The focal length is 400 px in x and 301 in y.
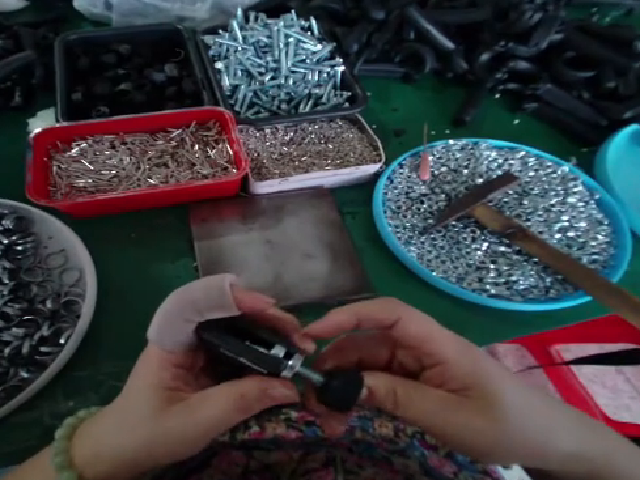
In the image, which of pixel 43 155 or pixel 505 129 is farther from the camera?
pixel 505 129

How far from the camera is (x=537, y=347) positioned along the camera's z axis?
111.3 cm

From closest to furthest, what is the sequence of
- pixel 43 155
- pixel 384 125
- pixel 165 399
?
1. pixel 165 399
2. pixel 43 155
3. pixel 384 125

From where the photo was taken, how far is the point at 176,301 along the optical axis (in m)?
0.176

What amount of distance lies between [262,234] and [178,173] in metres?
0.117

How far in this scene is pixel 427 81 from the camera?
55.5 centimetres

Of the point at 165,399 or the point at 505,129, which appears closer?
the point at 165,399

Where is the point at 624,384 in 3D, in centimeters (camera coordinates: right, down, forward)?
(83.9, 53.5, 134.1)

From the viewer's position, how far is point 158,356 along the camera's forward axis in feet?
0.599

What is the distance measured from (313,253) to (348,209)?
87mm

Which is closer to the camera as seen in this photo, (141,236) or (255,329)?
(255,329)

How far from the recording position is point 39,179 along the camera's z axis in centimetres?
33.2

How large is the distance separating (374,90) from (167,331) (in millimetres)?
488

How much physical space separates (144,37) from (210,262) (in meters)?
0.423

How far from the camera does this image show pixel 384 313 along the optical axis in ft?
0.636

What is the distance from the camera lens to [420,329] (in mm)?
193

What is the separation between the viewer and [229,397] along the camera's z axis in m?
0.181

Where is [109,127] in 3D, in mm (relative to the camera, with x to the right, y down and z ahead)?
(-212, -150, 364)

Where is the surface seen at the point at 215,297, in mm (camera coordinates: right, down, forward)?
(-47, 34, 177)

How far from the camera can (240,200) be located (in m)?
0.403

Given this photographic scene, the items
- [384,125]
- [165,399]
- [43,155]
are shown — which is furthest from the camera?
[384,125]

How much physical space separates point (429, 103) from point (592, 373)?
123.4cm

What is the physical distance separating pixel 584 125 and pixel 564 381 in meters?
0.857
